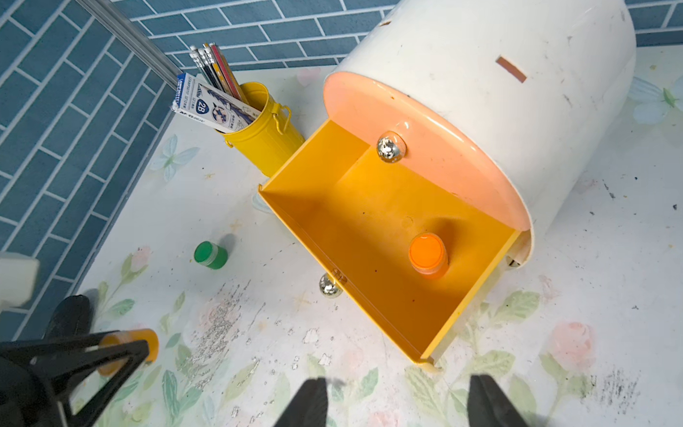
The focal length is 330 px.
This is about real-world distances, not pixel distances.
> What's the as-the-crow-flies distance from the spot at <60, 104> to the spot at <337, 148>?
about 24.1 inches
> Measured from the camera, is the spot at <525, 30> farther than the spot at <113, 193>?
nope
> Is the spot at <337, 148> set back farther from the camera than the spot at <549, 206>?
yep
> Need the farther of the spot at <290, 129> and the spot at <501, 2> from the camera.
the spot at <290, 129>
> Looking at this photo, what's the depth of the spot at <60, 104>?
about 26.9 inches
